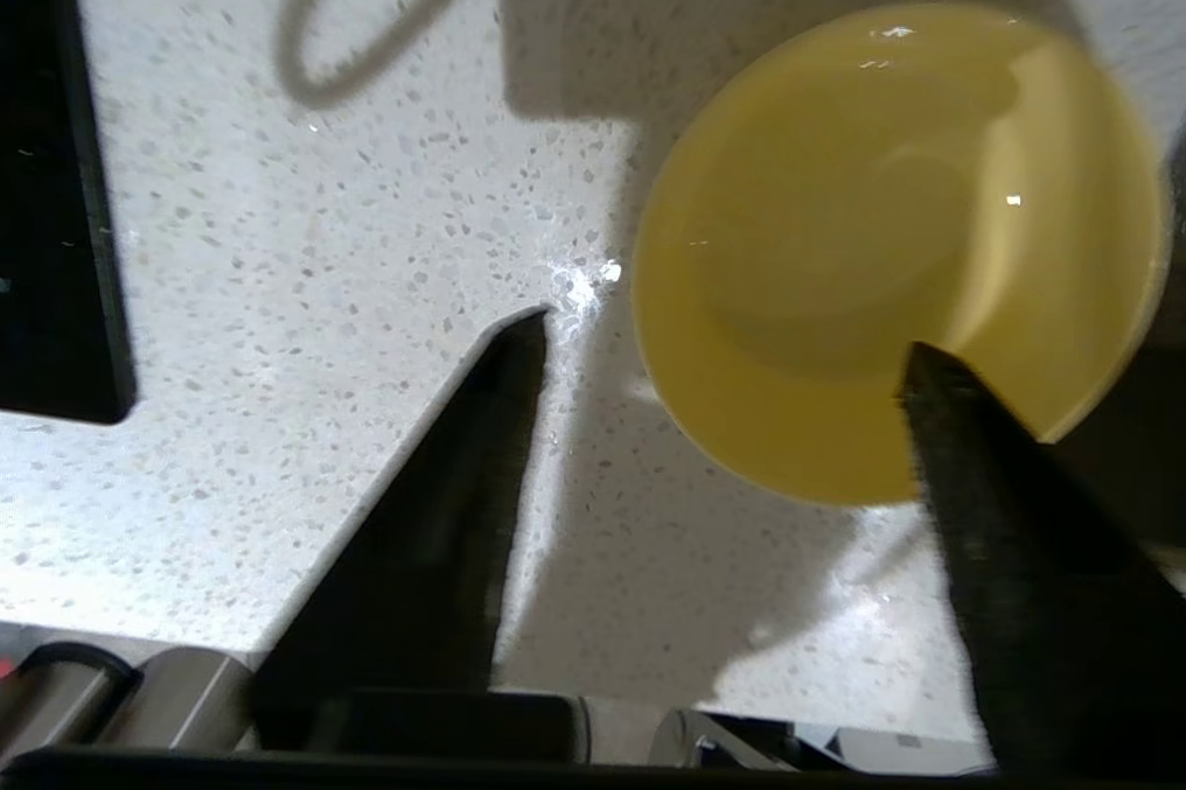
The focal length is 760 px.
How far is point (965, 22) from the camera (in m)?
0.179
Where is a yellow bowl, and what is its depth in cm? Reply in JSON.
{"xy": [899, 243], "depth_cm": 21.6}
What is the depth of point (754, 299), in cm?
22.1
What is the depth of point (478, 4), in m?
0.198
